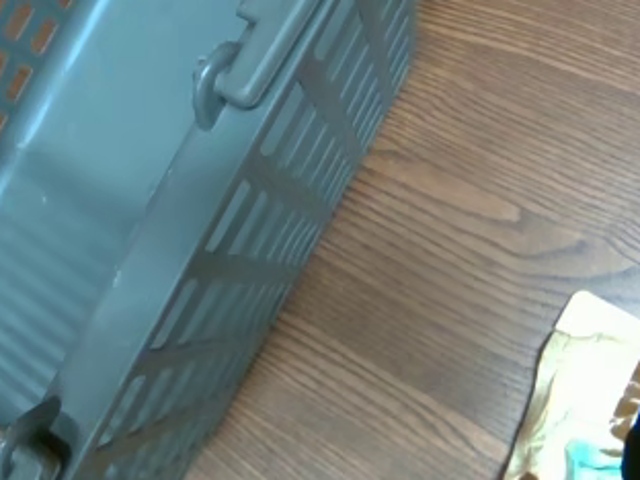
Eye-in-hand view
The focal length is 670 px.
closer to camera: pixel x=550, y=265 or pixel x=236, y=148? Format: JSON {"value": "pixel x=236, y=148"}
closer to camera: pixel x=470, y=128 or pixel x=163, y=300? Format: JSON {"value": "pixel x=163, y=300"}
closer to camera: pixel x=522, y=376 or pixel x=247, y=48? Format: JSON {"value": "pixel x=247, y=48"}
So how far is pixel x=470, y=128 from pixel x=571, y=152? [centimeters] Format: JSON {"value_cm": 5.9}
